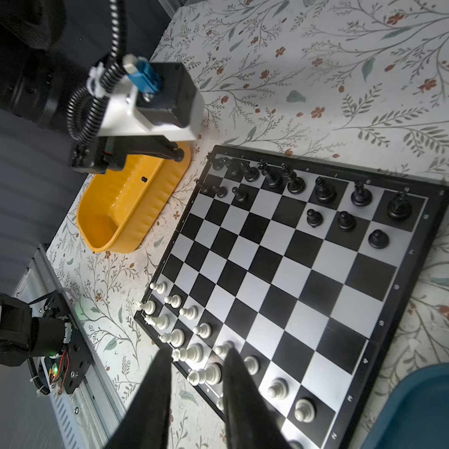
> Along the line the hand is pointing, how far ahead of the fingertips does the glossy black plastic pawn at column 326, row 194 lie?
18.5 centimetres
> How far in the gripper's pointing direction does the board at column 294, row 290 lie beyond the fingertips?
14.1 centimetres
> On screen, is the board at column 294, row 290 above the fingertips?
Yes
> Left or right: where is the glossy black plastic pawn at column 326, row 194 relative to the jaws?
Right
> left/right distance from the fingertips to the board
Right 10.3 centimetres
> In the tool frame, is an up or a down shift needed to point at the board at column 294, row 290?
Down
